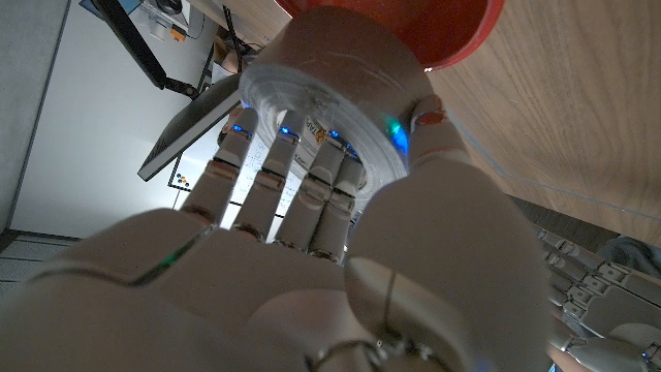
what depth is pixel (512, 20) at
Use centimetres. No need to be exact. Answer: Estimated at 16 cm.
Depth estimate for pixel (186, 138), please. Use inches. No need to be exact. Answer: 20 in or so.
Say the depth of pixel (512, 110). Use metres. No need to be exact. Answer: Approximately 0.27 m.
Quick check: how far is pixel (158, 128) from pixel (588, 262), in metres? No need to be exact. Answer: About 2.33 m apart.
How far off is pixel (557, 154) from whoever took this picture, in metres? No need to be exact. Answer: About 0.31 m from the camera.
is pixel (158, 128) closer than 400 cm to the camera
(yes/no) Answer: Yes
